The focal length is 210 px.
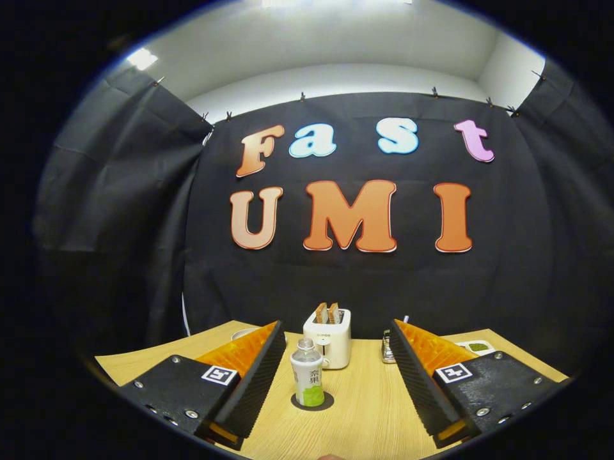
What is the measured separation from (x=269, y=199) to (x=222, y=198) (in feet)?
0.99

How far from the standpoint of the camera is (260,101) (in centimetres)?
122.6

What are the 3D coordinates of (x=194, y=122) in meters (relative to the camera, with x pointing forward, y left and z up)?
(1.092, 0.796, 0.830)

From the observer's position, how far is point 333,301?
70.6 cm

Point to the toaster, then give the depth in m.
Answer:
[329,338], 0.432 m

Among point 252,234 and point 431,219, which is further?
point 252,234

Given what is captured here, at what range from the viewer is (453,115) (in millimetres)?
679

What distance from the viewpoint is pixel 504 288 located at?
1.585 ft

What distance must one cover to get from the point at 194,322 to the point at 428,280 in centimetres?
118.0

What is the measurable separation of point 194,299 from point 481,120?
183.5cm

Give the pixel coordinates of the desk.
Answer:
[370, 408]

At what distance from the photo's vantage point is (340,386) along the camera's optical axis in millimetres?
352

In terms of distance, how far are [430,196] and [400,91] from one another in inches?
32.39

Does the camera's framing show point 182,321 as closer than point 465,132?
No

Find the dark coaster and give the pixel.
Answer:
(328,401)

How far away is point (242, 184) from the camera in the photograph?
961mm

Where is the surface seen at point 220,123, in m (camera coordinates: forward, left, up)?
(1.220, 0.648, 0.864)

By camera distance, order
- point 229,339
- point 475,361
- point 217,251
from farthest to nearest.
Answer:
point 217,251 → point 229,339 → point 475,361

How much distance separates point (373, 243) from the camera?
2.240 feet

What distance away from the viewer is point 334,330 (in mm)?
439
